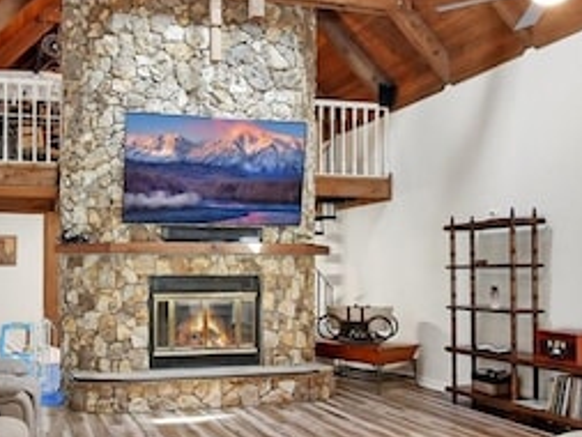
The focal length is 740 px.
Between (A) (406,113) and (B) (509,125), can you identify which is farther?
(A) (406,113)

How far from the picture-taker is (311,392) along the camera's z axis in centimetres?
733

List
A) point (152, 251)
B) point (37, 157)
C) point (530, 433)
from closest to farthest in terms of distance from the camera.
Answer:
1. point (530, 433)
2. point (152, 251)
3. point (37, 157)

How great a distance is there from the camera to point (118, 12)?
7.33 meters

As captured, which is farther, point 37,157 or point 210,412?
point 37,157

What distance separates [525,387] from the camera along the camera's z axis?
22.5 feet

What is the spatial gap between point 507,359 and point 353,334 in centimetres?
226

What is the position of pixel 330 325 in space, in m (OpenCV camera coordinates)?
(0.47, 1.36, 9.25)

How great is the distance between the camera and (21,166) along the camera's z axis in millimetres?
7357

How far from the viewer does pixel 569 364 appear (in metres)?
5.83

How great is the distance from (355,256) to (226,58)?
363cm

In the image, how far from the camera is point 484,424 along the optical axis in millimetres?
6217

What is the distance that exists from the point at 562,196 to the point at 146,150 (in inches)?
147

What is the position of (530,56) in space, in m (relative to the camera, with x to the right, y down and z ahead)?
(2.12, -1.42, 7.18)

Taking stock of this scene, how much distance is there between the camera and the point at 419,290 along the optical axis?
8.52 m

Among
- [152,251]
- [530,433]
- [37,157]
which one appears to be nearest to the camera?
[530,433]

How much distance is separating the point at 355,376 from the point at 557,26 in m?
4.29

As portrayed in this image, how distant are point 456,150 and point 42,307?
18.3ft

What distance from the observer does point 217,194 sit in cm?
731

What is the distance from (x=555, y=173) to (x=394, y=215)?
8.71ft

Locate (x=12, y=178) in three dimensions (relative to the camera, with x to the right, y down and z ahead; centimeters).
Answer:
(-282, -40, 737)

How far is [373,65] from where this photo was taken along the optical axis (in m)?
9.52

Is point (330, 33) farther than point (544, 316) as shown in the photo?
Yes
